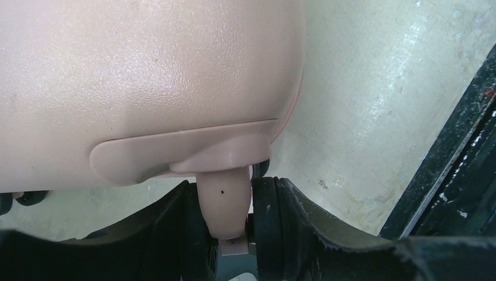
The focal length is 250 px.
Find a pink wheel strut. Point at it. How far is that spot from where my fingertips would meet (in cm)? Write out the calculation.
Where the fingertips would meet: at (238, 184), depth: about 14.8 cm
Pink wheel strut: at (225, 201), depth: about 10.9 cm
Ahead = object depth - fingertip depth = 10.9 - 14.8 = -3.9 cm
Right of the fingertips: about -0.3 cm
Down from the fingertips: about 0.1 cm
Distance = sqrt(ahead^2 + right^2 + down^2) = sqrt((-3.9)^2 + (-0.3)^2 + 0.1^2) = 3.9 cm
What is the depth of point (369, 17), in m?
0.285
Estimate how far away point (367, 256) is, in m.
0.043
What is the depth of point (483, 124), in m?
0.289
